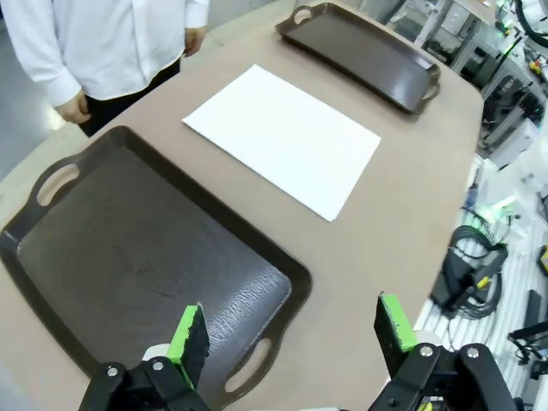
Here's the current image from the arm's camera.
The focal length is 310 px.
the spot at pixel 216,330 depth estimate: 36cm
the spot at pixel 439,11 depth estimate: 145cm
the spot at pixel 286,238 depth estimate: 44cm
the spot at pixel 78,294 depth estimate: 34cm
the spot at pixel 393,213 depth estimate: 50cm
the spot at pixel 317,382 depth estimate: 36cm
